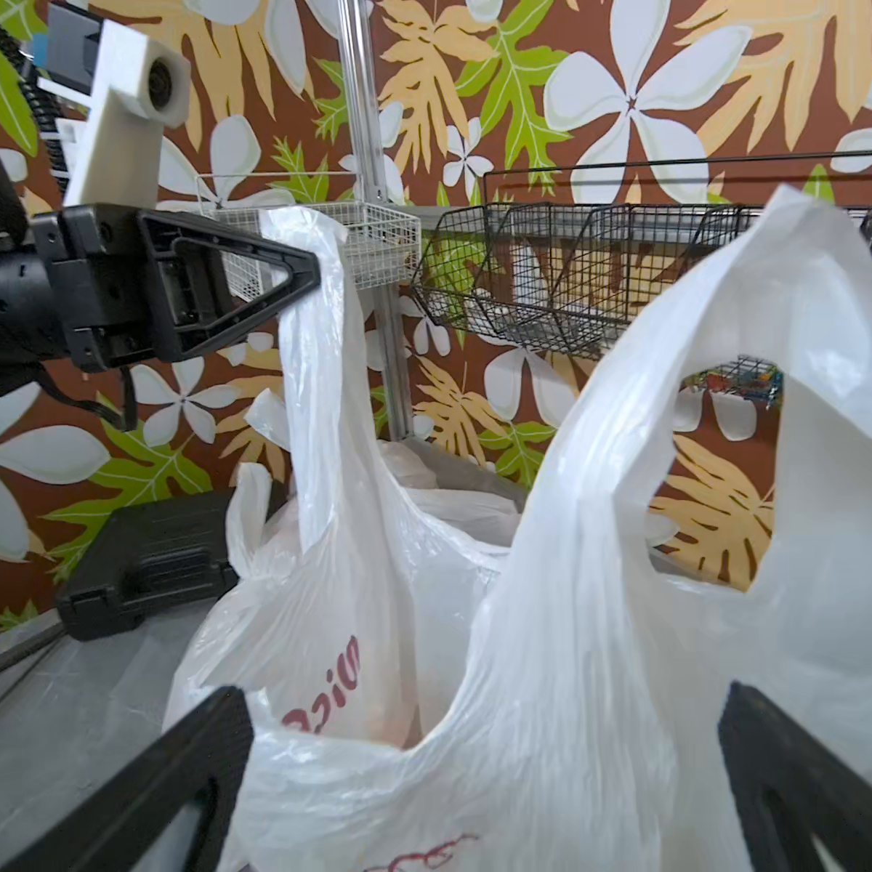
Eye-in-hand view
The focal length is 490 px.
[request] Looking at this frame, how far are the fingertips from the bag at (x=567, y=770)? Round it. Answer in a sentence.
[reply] The distance separating the bag at (x=567, y=770) from the fingertips is 6 centimeters.
